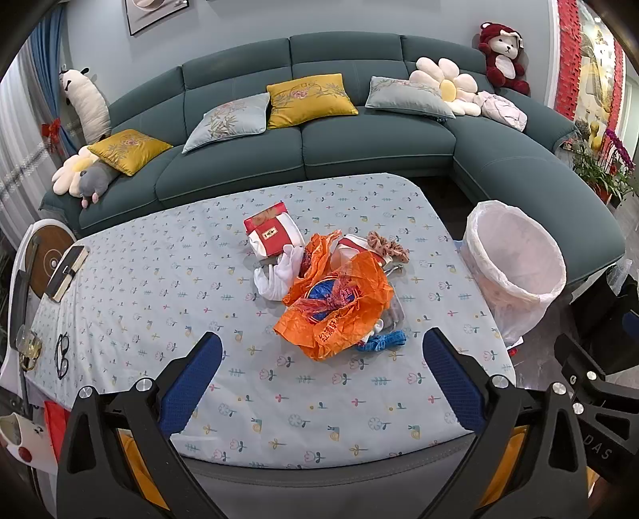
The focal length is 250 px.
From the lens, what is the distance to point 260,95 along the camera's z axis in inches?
43.05

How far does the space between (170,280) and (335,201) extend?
389 mm

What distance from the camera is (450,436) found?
0.21m

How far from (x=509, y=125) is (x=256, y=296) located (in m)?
1.62

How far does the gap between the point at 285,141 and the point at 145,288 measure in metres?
0.79

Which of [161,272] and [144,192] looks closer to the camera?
[161,272]

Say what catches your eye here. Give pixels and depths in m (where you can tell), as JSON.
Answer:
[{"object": "blue strip", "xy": [381, 340], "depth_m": 0.301}, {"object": "white bag", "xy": [520, 263], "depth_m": 0.460}, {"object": "teal sofa", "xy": [304, 140], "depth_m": 0.944}, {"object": "book", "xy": [67, 271]}, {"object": "brown scrunchie", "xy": [389, 244]}, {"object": "white glove", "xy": [277, 275], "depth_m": 0.357}]

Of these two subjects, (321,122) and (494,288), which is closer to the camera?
(494,288)

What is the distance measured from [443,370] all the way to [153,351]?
0.42m

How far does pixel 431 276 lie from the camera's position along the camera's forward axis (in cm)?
37.5

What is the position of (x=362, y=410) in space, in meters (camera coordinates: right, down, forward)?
(0.051, 0.183, 0.255)

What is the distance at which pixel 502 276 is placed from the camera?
31.5 cm

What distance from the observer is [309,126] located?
100.0cm

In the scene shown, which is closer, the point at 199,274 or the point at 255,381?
the point at 255,381

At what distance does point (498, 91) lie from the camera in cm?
110.7

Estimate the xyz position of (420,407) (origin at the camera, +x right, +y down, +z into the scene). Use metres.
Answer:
(0.124, 0.182, 0.246)

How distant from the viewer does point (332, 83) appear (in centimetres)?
105.4

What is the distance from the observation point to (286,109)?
1008 mm
